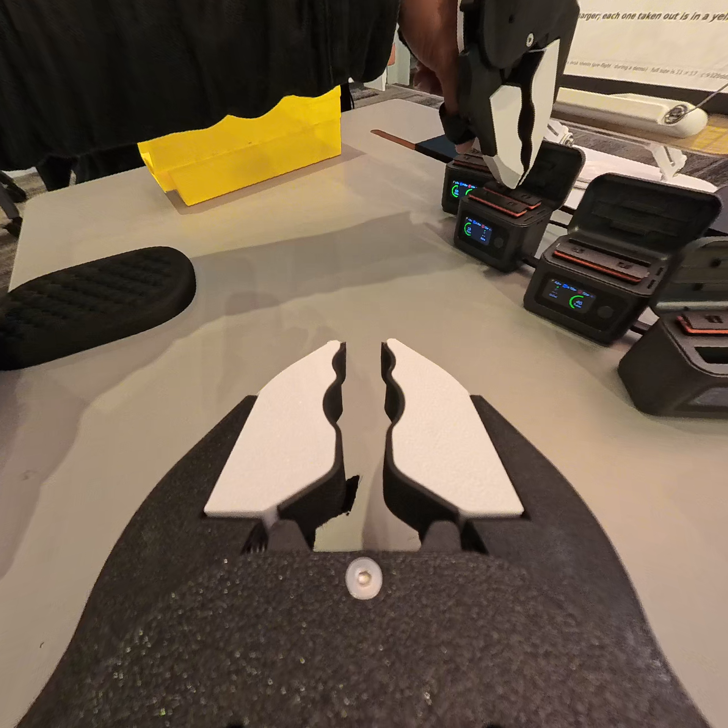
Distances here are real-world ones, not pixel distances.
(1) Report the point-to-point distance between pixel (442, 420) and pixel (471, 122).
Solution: They're about 237 millimetres apart.
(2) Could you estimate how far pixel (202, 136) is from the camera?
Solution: It's about 394 millimetres away.
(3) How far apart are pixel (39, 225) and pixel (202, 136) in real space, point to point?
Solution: I'd say 279 millimetres.
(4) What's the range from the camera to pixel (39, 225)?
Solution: It's roughly 440 millimetres from the lens.
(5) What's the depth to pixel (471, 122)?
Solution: Estimated at 219 millimetres.
